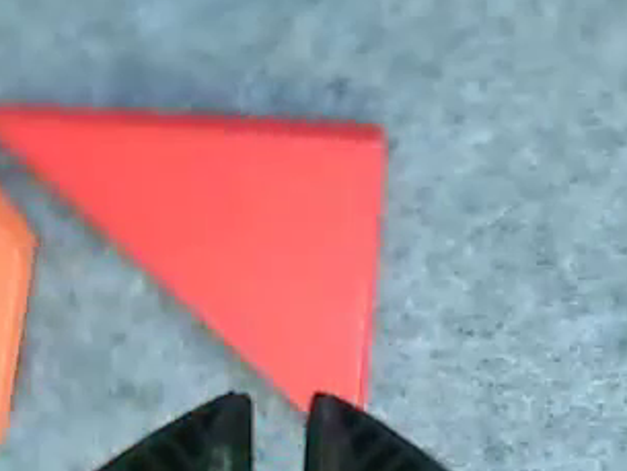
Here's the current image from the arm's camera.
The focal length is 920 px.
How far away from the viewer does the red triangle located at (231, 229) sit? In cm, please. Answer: The camera is 16.7 centimetres from the red triangle located at (231, 229).
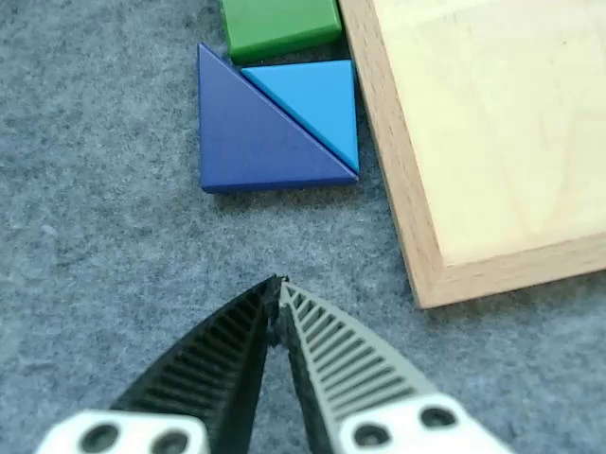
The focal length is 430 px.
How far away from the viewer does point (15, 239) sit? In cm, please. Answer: The camera is 14.4 centimetres from point (15, 239).
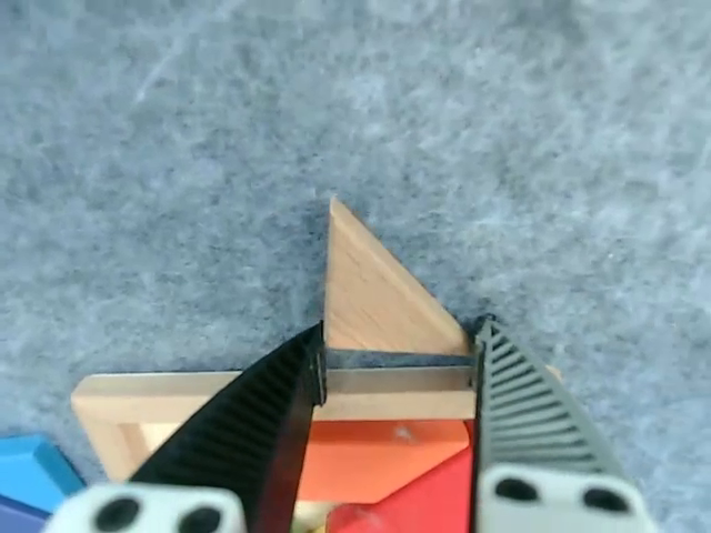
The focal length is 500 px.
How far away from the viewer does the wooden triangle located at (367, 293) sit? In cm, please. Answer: The camera is 10.9 centimetres from the wooden triangle located at (367, 293).
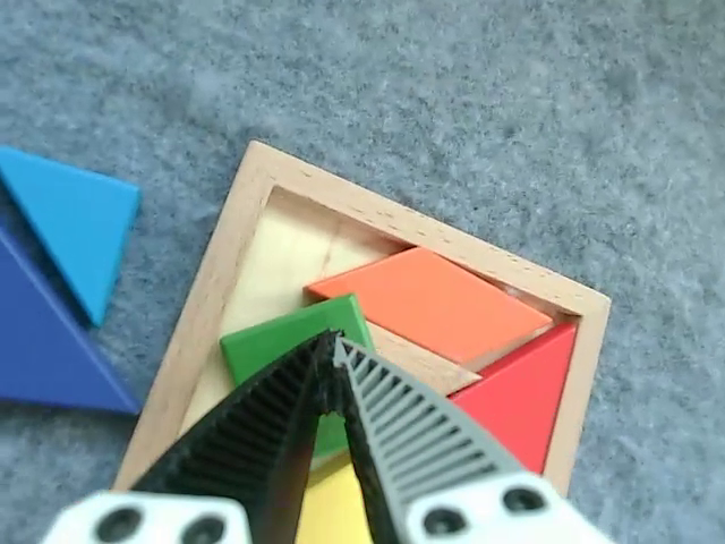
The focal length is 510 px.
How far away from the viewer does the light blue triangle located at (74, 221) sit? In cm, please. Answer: The camera is 11.5 centimetres from the light blue triangle located at (74, 221).
